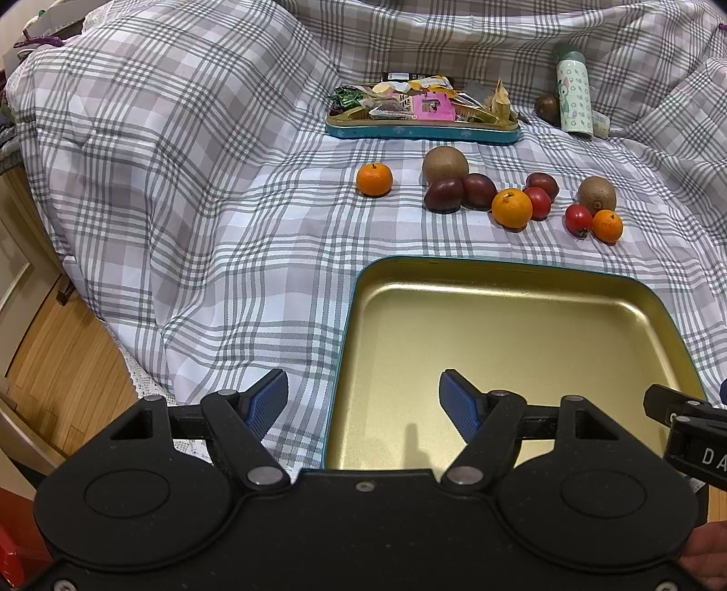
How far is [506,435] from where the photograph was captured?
2.89 inches

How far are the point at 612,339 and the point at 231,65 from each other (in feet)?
1.881

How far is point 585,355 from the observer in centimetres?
25.3

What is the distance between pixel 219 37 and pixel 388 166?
0.334m

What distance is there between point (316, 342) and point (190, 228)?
0.230 m

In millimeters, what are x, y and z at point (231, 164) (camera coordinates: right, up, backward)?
(-188, 183, -420)

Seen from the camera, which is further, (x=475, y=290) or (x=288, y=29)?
(x=288, y=29)

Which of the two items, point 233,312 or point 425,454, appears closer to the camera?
point 425,454

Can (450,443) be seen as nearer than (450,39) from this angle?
Yes

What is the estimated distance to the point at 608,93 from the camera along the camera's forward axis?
460mm

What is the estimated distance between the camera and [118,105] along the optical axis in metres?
0.265

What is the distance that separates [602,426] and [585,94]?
64.0 centimetres

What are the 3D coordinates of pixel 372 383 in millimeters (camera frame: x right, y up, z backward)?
(4, -66, -252)

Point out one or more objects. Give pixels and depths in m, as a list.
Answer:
- gold tray (500,273): 0.297 m

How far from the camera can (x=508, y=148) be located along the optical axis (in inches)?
17.32

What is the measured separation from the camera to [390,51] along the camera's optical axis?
52.7 centimetres

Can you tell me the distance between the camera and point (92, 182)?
28.3cm

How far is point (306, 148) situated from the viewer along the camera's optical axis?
466mm
